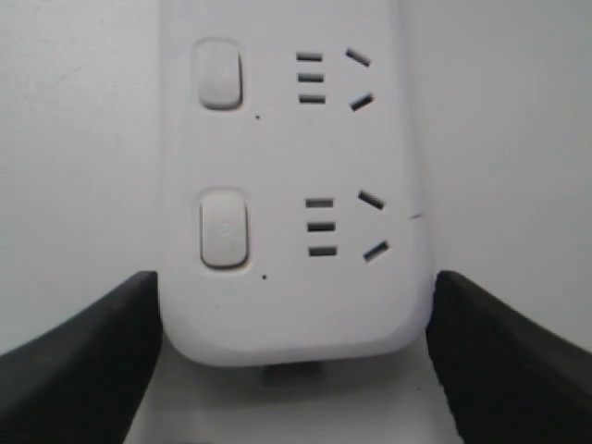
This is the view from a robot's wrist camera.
Gripper-view vertical move to the power strip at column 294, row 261 = Up.
end-effector offset to the switch at column 225, row 245 = 2 centimetres to the left; 2 centimetres up; 0 centimetres back.
